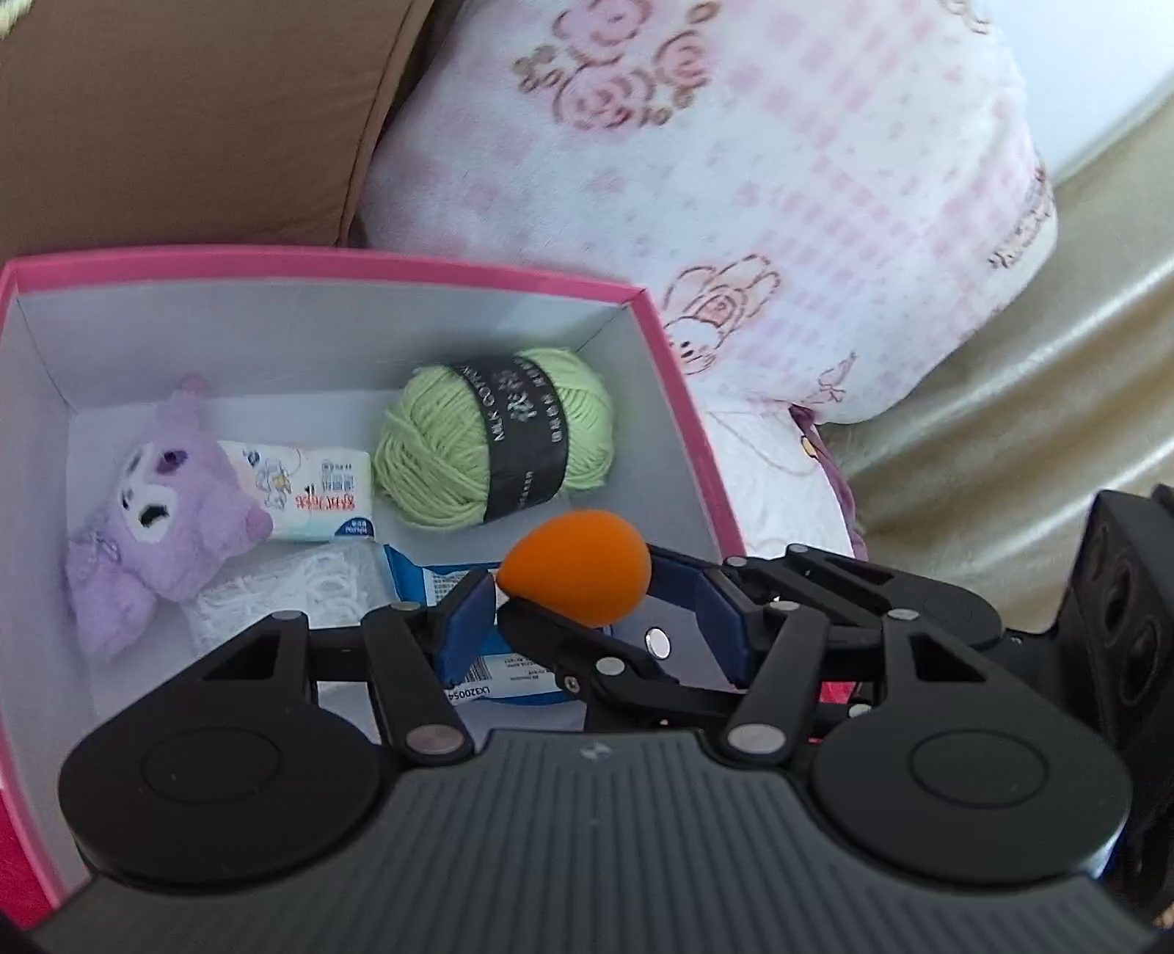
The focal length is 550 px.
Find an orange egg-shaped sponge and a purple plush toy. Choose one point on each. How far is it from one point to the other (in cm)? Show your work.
Orange egg-shaped sponge: at (577, 566), depth ≈ 16.4 cm
Purple plush toy: at (158, 514), depth ≈ 14.5 cm
Difference across the image ≈ 14.5 cm
Depth difference = 16.4 - 14.5 = 1.9 cm
Total distance = √(difference across the image² + depth difference²) = √(14.5² + 1.9²) = 14.6 cm
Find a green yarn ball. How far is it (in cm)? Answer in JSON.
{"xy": [500, 448], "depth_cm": 22.7}
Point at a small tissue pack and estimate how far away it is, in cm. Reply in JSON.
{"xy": [309, 492], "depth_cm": 21.7}
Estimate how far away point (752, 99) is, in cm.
19.5
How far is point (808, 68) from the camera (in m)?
0.185
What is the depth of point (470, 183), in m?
0.209
